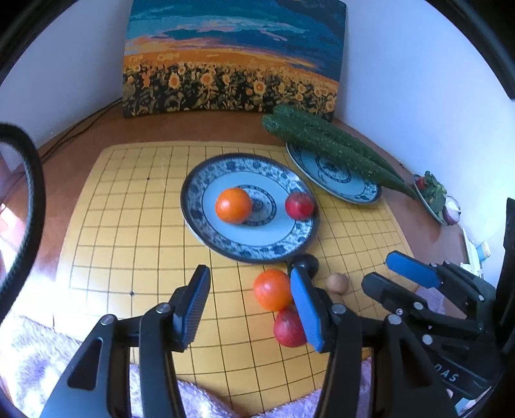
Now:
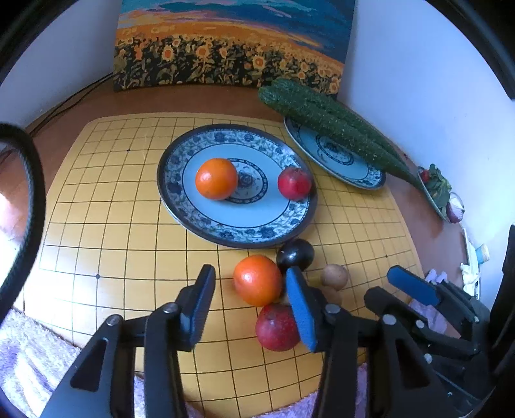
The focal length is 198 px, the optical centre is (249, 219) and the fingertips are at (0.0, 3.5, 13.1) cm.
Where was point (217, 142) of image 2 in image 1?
[228, 170]
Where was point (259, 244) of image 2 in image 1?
[272, 259]
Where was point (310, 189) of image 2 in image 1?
[313, 209]
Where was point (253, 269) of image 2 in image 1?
[268, 280]
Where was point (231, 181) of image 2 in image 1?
[246, 207]
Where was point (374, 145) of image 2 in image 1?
[369, 163]
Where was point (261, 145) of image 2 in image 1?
[268, 171]
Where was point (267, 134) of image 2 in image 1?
[273, 160]
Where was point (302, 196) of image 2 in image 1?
[306, 216]
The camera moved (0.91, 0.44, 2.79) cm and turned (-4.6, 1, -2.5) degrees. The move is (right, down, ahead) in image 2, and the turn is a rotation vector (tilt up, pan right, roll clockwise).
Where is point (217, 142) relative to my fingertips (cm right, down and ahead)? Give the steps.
Same point in image 1: (228, 170)
Lens distortion: too large to triangulate
Depth ≈ 19.9 cm
Right of the camera ≈ -3.4 cm
Down from the camera ≈ -8.3 cm
From the fingertips = (right, down, depth) - fingertips = (-3.4, -8.3, 19.9) - (0.0, 3.5, 13.1) = (-3.4, -11.8, 6.8) cm
Between the fingers? no
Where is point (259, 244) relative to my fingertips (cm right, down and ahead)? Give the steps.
Same point in image 1: (272, 259)
Lens distortion: small
Without the rotation = (272, 259) rotated by (4.6, -1, 2.5) degrees = (267, 244)
Disparity in x = 267 - 259 = 8 px, too small to triangulate
Depth ≈ 13.9 cm
Right of the camera = (x - centre x) * depth / focal length = (259 - 249) * 13.9 / 198 = 0.7 cm
Down from the camera = (y - centre y) * depth / focal length = (244 - 219) * 13.9 / 198 = 1.8 cm
From the fingertips = (right, down, depth) - fingertips = (0.7, 1.8, 13.9) - (0.0, 3.5, 13.1) = (0.7, -1.7, 0.8) cm
Between the fingers? maybe
